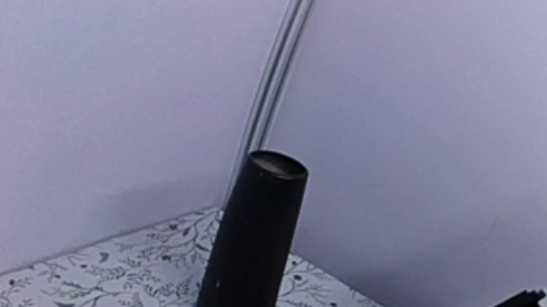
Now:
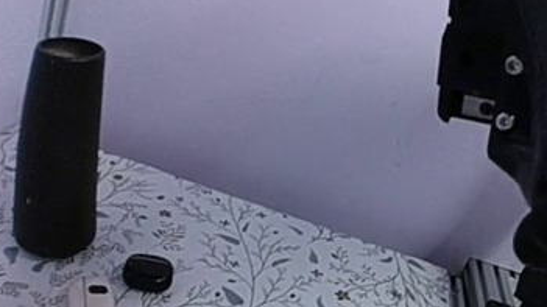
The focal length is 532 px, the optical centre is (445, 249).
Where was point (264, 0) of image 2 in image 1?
[452, 144]
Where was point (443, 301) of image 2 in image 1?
out of view
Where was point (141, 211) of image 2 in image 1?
out of view
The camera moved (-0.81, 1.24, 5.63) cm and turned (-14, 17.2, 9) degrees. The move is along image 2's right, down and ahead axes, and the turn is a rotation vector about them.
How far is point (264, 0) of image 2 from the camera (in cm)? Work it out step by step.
Same point in image 1: (452, 144)
Lens distortion: too large to triangulate
Depth by eye ≈ 62.3 cm
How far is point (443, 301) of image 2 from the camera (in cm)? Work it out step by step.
Same point in image 1: out of view, so can't triangulate
Depth by eye ≈ 69.8 cm
